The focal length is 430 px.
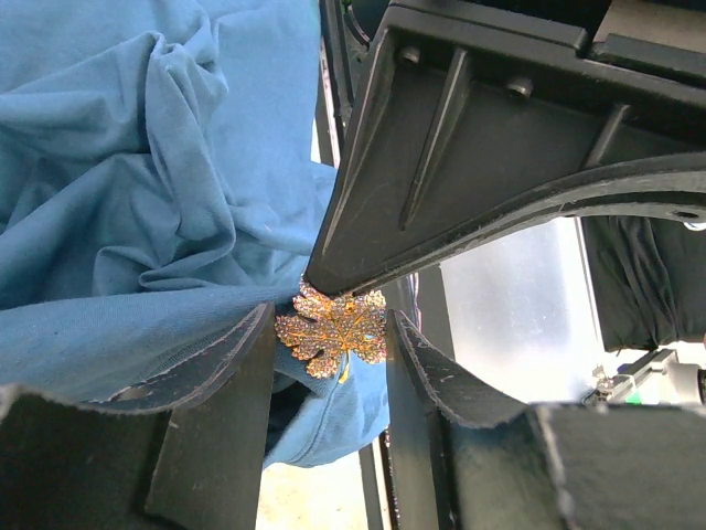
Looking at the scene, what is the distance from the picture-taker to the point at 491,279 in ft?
1.808

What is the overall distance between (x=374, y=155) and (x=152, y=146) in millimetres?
144

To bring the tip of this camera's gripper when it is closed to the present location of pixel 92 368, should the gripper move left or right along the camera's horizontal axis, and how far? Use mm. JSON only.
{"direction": "left", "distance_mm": 86}

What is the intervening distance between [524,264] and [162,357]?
0.561 metres

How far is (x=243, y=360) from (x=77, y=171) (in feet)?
0.669

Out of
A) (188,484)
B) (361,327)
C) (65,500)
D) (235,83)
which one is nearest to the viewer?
(65,500)

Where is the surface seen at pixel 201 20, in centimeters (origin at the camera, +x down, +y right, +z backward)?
(-17.6, -10.7, -30.4)

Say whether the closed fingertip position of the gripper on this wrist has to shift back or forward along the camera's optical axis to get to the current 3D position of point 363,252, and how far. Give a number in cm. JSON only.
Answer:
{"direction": "back", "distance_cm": 2.2}

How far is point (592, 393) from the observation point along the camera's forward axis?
28.41 inches

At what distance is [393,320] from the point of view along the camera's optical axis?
128 mm

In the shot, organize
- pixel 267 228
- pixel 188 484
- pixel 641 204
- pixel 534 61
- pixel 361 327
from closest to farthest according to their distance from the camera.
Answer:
pixel 188 484, pixel 534 61, pixel 641 204, pixel 361 327, pixel 267 228

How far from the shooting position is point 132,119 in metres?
0.221

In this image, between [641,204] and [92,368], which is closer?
[641,204]

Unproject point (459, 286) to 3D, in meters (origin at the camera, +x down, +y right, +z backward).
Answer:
(0.022, 0.125, -0.501)

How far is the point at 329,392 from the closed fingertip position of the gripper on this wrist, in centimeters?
3.6

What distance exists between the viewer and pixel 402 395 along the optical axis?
0.278 ft

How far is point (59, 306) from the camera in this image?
0.153 metres

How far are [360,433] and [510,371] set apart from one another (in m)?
0.377

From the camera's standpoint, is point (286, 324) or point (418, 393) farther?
point (286, 324)

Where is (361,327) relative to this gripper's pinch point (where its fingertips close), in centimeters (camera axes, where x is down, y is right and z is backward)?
(0.3, 0.9, 0.2)

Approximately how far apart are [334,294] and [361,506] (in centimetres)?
30.5

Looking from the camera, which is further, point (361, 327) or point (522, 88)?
point (361, 327)

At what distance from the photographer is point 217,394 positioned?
0.247 feet

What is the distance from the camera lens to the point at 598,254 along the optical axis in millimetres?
903

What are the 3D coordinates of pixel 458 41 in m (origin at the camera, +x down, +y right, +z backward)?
(-0.054, 0.026, -0.103)

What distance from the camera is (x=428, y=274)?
0.465m

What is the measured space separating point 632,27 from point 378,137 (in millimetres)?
64
